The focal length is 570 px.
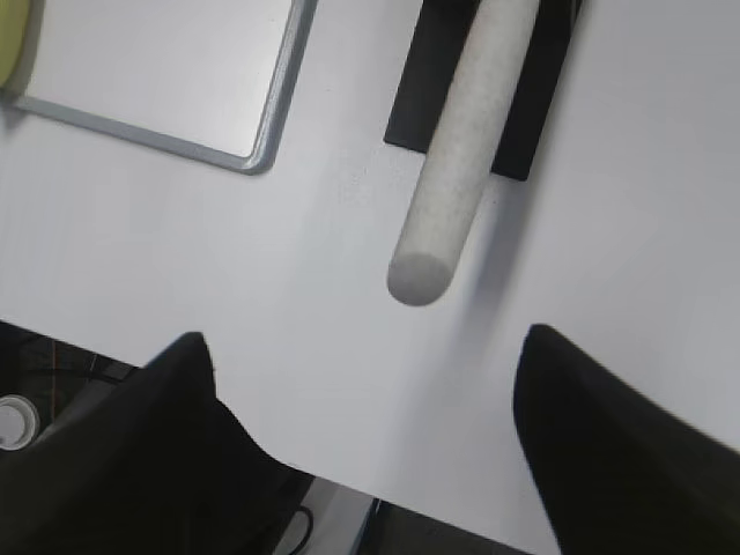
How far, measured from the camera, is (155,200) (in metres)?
0.320

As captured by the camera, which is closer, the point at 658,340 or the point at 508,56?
the point at 508,56

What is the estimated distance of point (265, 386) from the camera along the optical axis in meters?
0.316

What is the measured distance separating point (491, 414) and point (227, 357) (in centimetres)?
14.9

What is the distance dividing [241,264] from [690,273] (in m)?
0.239

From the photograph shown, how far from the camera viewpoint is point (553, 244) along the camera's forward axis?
302 mm

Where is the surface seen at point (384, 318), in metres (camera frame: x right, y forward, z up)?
(0.007, 0.310, -0.034)

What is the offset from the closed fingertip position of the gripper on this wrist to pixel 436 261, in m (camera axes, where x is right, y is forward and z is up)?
(0.019, 0.040, 0.024)

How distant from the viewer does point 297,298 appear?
31.4cm

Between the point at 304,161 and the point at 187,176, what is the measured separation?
2.61 inches

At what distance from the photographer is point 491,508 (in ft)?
1.005

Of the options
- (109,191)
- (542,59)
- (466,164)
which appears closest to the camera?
(466,164)

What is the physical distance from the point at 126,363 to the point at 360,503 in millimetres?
157

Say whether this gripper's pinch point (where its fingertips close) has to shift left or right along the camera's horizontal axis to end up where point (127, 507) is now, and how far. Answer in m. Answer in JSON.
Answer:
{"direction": "left", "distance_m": 0.034}

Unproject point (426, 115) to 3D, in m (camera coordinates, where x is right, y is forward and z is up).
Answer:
(0.029, 0.303, 0.075)

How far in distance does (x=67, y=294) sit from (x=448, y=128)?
0.261 m

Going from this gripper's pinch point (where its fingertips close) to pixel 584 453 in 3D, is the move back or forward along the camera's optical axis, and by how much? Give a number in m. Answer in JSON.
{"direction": "back", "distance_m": 0.031}

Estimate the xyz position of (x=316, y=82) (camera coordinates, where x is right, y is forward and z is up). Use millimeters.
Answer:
(-31, 311, 95)

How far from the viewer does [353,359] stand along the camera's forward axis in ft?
1.024

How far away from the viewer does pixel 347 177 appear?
31.1cm

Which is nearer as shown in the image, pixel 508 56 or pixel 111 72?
pixel 508 56

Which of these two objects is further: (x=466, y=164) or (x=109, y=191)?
(x=109, y=191)

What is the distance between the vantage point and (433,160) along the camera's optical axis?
16.0 cm

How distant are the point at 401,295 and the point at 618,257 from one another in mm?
178

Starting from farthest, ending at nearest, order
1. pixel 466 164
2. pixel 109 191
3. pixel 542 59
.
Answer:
pixel 109 191 → pixel 542 59 → pixel 466 164

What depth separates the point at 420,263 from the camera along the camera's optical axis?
0.162 metres

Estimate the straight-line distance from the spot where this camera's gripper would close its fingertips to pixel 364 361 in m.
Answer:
0.193
